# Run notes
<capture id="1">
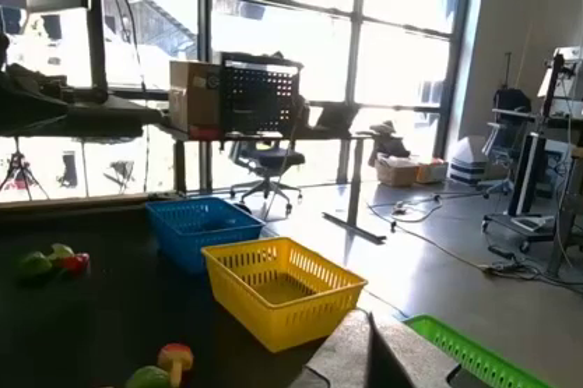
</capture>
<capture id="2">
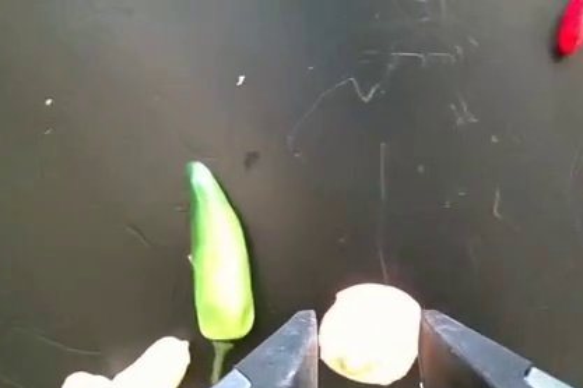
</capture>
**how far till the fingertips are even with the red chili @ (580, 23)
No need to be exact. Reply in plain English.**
2 inches along the approach axis.

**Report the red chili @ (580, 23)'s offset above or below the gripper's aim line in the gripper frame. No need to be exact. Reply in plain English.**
Shift 3 inches up to line up.

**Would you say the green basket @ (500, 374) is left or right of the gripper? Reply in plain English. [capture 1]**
Right!

